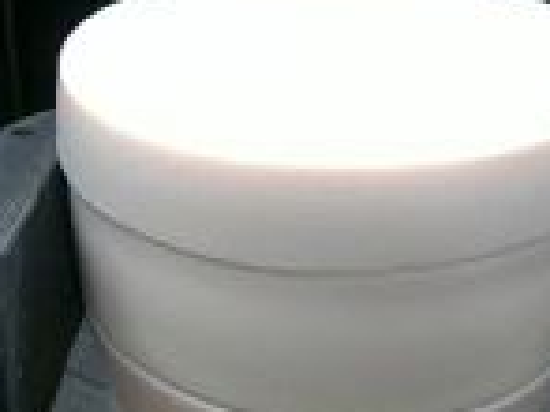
Q1. Straight-line distance, the jar near 338,222 to point 289,196, in millimeters?
A1. about 4 mm

Q2. Could you estimate how far the jar near 338,222 is from the camera, in millimeters?
A2. about 63 mm

Q3. Can you tell how far point 248,342 is from the camera, in millimeters?
A3. about 69 mm

Q4. Is the camera more than 700 mm away from point 35,9? Yes or no?
A4. yes

Q5. From where the camera sits, does point 132,222 lie nearer than point 57,16? Yes or no?
A5. yes

